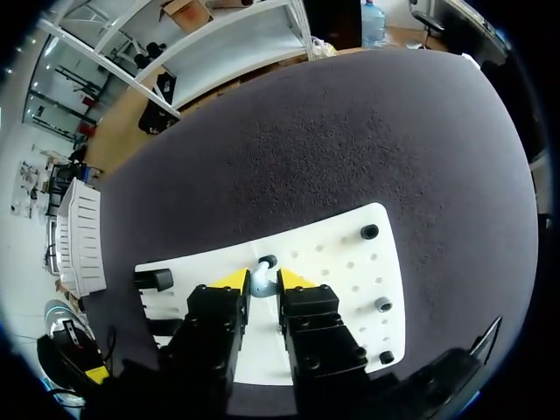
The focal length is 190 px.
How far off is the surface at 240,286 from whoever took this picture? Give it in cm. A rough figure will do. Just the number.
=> 9
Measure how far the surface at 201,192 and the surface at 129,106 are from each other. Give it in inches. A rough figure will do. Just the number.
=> 116
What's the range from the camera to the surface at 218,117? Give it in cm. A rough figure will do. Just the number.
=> 20
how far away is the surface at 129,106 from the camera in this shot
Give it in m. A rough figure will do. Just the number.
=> 1.85
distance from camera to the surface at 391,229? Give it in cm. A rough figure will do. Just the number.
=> 12
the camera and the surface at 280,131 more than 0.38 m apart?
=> nope
